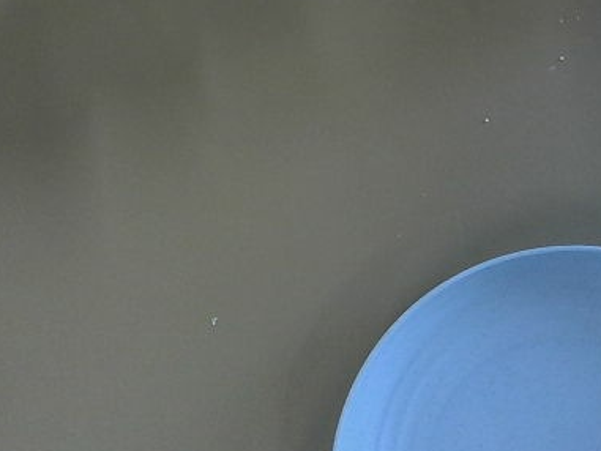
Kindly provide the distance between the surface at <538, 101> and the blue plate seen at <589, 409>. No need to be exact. Approx. 0.15 metres.
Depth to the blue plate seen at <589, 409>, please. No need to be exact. Approx. 0.36 metres.
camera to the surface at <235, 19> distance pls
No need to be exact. Approx. 0.38 metres.
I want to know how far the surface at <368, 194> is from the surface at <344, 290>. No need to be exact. Approx. 0.05 metres.
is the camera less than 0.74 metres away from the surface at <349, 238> Yes.
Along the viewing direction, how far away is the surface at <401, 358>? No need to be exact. Approx. 0.35 metres.
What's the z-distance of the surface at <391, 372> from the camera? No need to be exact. Approx. 0.35 metres.
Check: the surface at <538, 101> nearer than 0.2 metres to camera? No.
